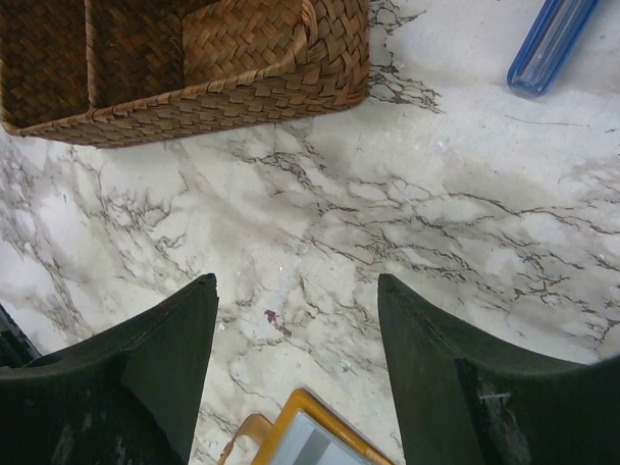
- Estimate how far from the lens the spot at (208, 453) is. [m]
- approximately 0.312 m
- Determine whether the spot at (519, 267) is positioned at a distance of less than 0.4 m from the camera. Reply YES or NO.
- YES
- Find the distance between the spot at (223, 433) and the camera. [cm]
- approximately 30.4 cm
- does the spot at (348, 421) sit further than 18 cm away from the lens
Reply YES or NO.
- YES
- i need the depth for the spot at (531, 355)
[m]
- approximately 0.074 m
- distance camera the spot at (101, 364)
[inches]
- approximately 2.9 in
